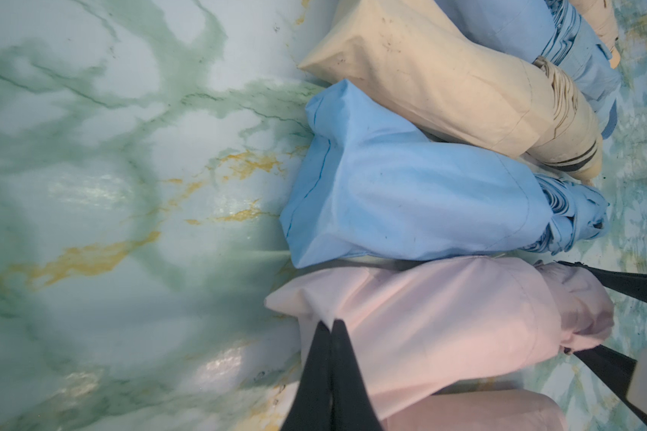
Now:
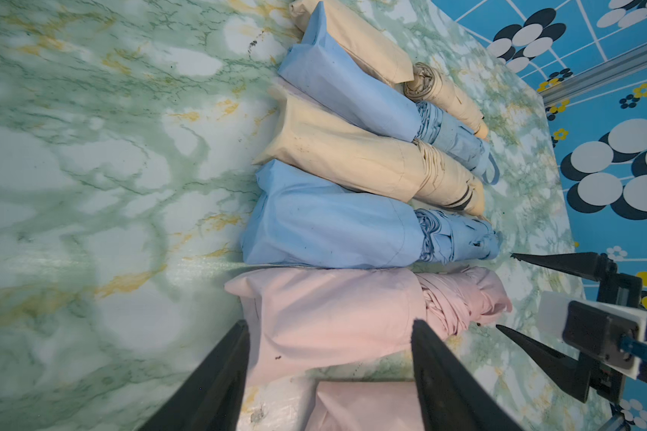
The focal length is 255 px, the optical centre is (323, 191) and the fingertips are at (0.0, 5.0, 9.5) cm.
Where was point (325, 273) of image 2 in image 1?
[408, 274]
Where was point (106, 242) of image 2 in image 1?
[47, 189]
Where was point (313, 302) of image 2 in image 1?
[396, 321]
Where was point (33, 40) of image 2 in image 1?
out of view
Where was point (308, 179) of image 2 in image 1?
[391, 119]
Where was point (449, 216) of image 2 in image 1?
[566, 185]
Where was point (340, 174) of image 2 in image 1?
[438, 104]
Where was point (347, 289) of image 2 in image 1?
[440, 296]
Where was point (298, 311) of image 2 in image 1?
[379, 339]
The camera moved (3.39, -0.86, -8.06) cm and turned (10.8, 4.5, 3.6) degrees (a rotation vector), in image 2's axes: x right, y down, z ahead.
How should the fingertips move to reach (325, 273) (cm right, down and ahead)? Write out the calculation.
Match in image 1: (408, 274)
Lens distortion: small
Corrected for the turn = (408, 274) rotated by (-10.8, -4.5, -3.6) degrees = (399, 323)
Shift in x = 399 - 325 = 74 px
Pixels from centre = 399 - 323 = 76 px
Depth = (focal length * move right - pixels from centre * move ahead) / shift = (255 * 3.39 - 76 * (-8.06)) / 74 = (864.45 - (-612.56)) / 74 = 1477.01 / 74 = 20.0 cm
Right of the camera ~ 0.1 cm
Down from the camera ~ 6.1 cm
From the fingertips = (right, down, depth) - fingertips = (0.1, 6.1, 20.0) - (0.0, 5.0, 9.5) = (0.1, 1.1, 10.5) cm
Would the fingertips close on that exact spot? no
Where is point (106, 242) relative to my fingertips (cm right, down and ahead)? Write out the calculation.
Match in image 1: (47, 189)
Lens distortion: small
Corrected for the turn = (47, 189) rotated by (-10.8, -4.5, -3.6) degrees = (-6, 260)
Shift in x = -6 - 106 = -112 px
Pixels from centre = -6 - 323 = -329 px
Depth = (focal length * move right - pixels from centre * move ahead) / shift = (255 * 3.39 - (-329) * (-8.06)) / (-112) = (864.45 - 2651.74) / (-112) = -1787.29 / (-112) = 16.0 cm
Right of the camera = (x - centre x) * depth / focal length = (106 - 323) * 16.0 / 255 = -13.6 cm
Down from the camera = (y - centre y) * depth / focal length = (242 - 191) * 16.0 / 255 = 3.2 cm
From the fingertips = (right, down, depth) - fingertips = (-13.6, 3.2, 16.0) - (0.0, 5.0, 9.5) = (-13.6, -1.8, 6.5) cm
Would the fingertips close on that exact spot? no
